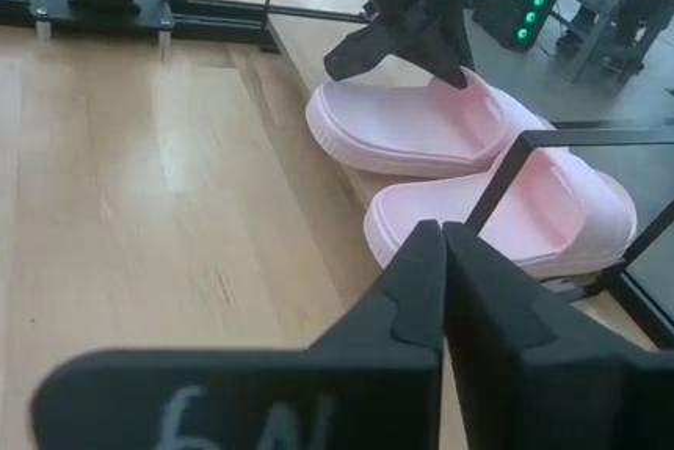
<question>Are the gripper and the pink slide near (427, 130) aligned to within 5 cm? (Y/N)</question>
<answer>N.</answer>
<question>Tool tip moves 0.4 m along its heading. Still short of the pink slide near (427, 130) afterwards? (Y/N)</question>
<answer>N.</answer>
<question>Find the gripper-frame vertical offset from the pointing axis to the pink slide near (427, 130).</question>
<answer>Down 7.0 cm.</answer>
